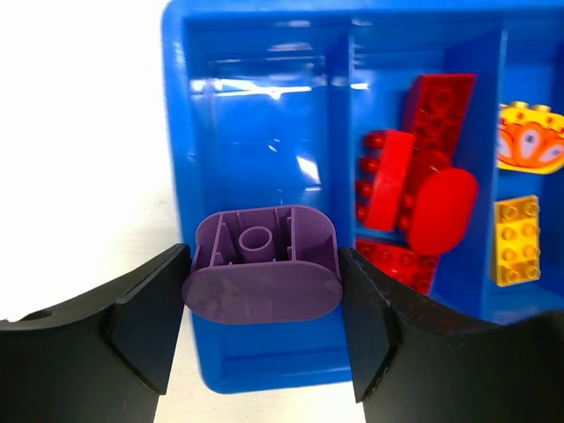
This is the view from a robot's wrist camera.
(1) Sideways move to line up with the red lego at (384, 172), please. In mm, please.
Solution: That's 73 mm right.
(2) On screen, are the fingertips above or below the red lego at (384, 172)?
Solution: In the photo, the fingertips are below the red lego at (384, 172).
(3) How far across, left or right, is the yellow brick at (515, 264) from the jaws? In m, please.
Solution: For the yellow brick at (515, 264): 0.181 m right.
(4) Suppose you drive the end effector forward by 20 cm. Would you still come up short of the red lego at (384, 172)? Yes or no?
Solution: No.
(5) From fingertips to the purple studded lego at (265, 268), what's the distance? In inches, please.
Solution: 1.1 in from the fingertips.
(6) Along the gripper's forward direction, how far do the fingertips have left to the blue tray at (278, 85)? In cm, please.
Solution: Roughly 13.2 cm ahead of the tips.
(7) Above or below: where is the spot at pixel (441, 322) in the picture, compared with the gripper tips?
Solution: In the picture, the spot at pixel (441, 322) is below the gripper tips.
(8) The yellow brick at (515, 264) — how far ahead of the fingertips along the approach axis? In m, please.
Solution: Around 0.050 m forward.
